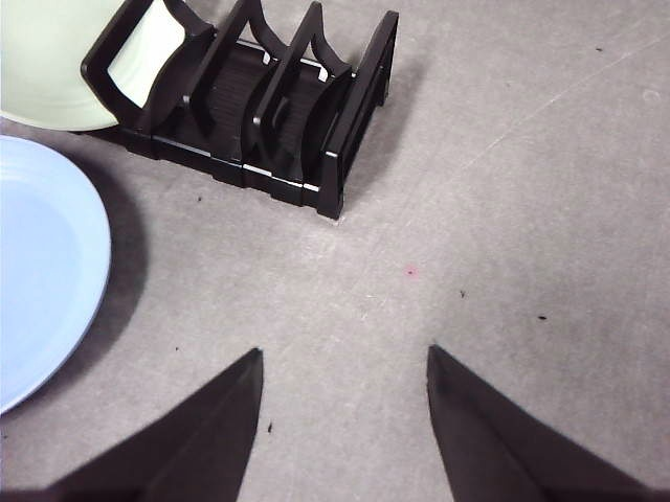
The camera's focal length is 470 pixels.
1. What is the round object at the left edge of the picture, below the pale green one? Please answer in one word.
Plate
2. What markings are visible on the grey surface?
Small dark specks and a red dot
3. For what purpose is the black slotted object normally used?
Holding dishes upright
4. From where this photo was taken, how far away is the grey table @ (501, 209), in centimetres? Say it as you would aloud.
Thirty-four centimetres
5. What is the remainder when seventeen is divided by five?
The remainder is two.
